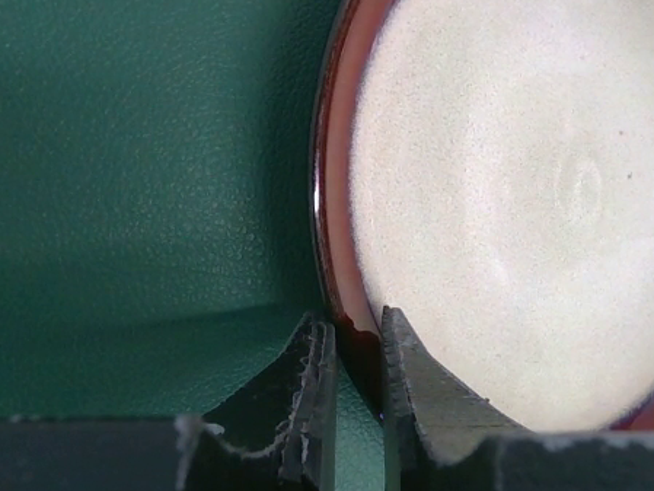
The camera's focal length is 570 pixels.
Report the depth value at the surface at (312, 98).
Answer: approximately 16.0 centimetres
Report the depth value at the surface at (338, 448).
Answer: approximately 16.0 centimetres
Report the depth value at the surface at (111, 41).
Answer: approximately 14.0 centimetres
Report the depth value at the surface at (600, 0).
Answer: approximately 18.7 centimetres
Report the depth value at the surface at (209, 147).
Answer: approximately 14.9 centimetres
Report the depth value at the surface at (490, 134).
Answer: approximately 16.8 centimetres
